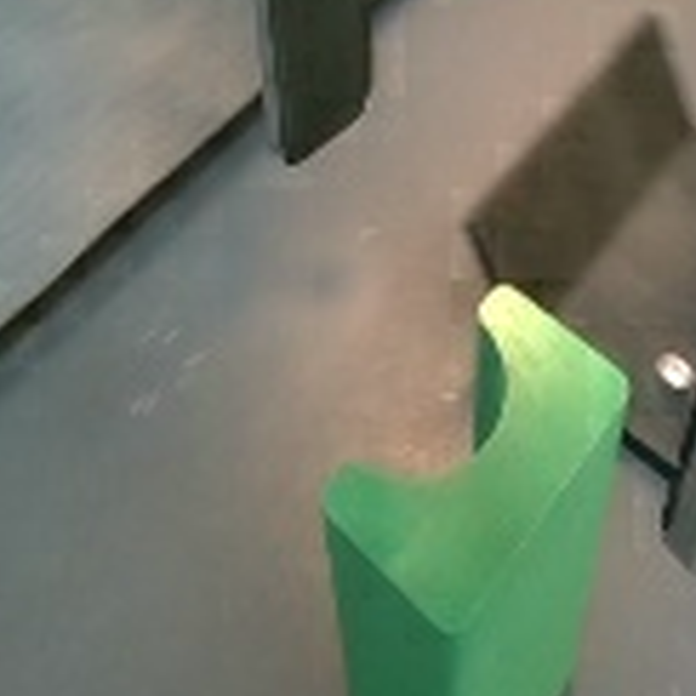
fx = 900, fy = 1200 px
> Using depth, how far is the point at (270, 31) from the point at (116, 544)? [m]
It's about 0.176 metres.
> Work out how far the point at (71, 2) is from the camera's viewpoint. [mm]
Estimated at 353 millimetres.
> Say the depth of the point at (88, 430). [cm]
It's roughly 31.6 centimetres from the lens.
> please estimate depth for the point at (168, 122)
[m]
Roughly 0.366 metres.
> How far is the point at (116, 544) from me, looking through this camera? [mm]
Roughly 291 millimetres from the viewpoint.
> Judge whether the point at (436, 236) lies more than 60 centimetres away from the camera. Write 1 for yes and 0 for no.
0
